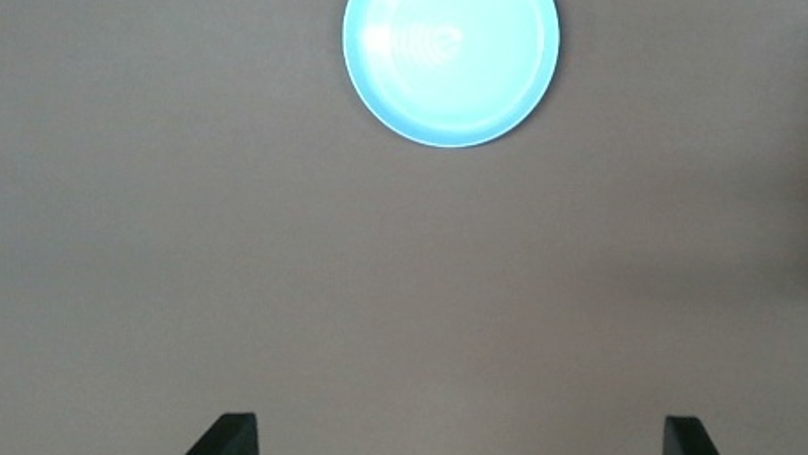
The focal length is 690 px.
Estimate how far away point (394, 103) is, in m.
0.603
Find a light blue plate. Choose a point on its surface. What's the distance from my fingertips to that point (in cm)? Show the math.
Where the fingertips would meet: at (460, 454), depth ≈ 16.4 cm
Light blue plate: at (452, 32), depth ≈ 59.3 cm
Ahead = object depth − fingertip depth = 59.3 − 16.4 = 42.9 cm
Right of the fingertips ≈ -3.3 cm
Down from the fingertips ≈ -20.3 cm
Total distance = √(ahead² + right² + down²) = √(42.9² + (-3.3)² + (-20.3)²) = 47.6 cm
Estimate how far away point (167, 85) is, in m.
0.617
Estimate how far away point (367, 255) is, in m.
0.632
